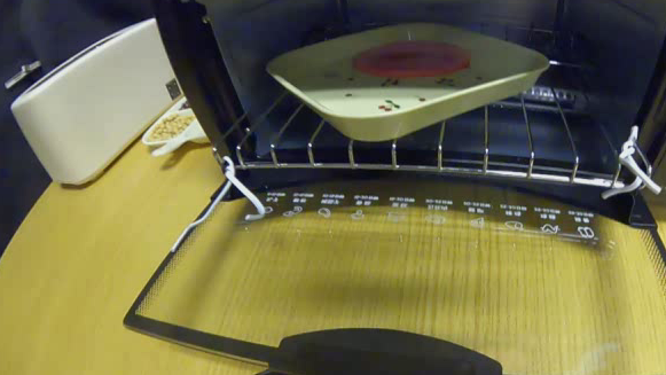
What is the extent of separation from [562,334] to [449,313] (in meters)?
0.061

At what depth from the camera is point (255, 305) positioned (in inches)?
8.09

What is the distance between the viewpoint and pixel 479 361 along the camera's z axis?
108 millimetres

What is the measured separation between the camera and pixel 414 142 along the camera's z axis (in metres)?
0.217

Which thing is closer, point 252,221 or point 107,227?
point 252,221

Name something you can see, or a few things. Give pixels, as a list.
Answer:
- white appliance (89, 114)

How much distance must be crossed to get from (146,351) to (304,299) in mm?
116

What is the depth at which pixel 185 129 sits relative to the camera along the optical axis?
0.376 meters

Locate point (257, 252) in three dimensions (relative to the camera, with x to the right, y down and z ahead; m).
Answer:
(-0.050, 0.046, 0.239)

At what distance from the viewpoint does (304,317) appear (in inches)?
7.51

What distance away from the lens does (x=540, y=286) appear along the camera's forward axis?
17.3 centimetres

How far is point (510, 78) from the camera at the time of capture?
0.199m

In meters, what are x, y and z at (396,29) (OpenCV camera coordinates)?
(0.041, -0.150, 0.280)

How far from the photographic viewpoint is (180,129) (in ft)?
1.253

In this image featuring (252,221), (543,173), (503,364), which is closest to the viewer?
(503,364)

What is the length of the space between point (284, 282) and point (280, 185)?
7.5cm

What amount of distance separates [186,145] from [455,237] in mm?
303

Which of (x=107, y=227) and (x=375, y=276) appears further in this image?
(x=107, y=227)
